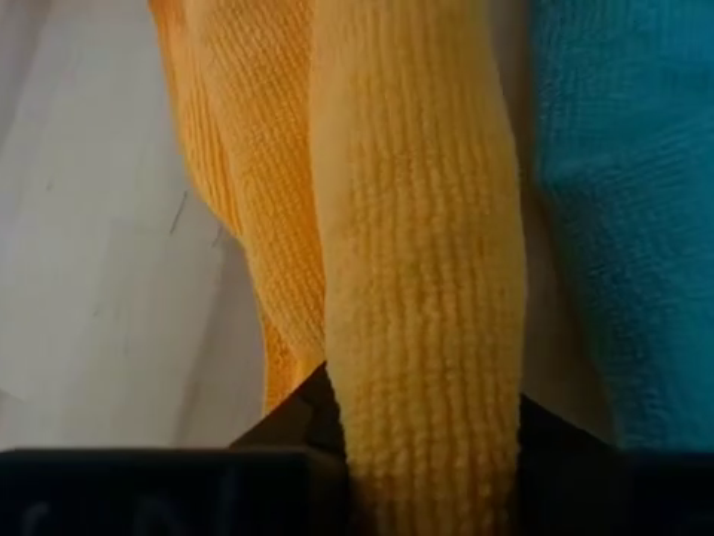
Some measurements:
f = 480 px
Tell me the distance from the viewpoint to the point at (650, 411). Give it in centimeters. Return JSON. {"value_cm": 9.5}
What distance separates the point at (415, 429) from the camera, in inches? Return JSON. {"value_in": 2.6}
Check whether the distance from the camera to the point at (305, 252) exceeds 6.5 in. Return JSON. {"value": false}
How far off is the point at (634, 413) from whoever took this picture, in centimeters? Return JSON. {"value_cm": 9.6}
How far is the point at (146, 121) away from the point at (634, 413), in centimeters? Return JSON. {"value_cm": 16.0}
